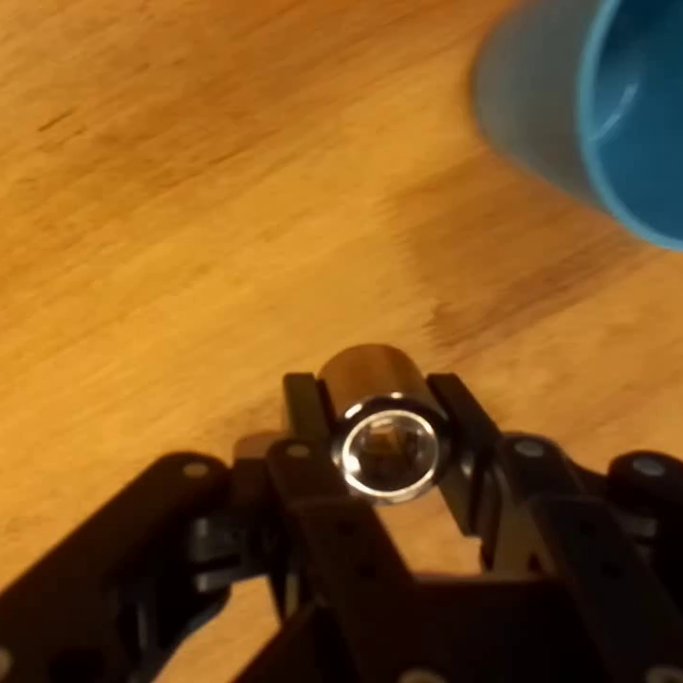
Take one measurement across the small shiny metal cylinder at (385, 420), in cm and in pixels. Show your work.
Physical span ~ 3.7 cm
Opposite edges: (372, 344), (399, 501)
Span in the image = sqrt((399 - 372)**2 + (501 - 344)**2) = 159 px
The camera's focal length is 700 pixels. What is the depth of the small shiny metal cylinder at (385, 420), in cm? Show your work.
Depth = focal length * physical span / span in the image = 700 * 3.7 / 159 = 16.3 cm
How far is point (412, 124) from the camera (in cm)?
22.2
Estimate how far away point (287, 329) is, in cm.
24.3
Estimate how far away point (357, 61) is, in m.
0.21
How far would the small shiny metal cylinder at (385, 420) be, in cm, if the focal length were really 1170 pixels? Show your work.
Depth = focal length * physical span / span in the image = 1170 * 3.7 / 159 = 27.2 cm
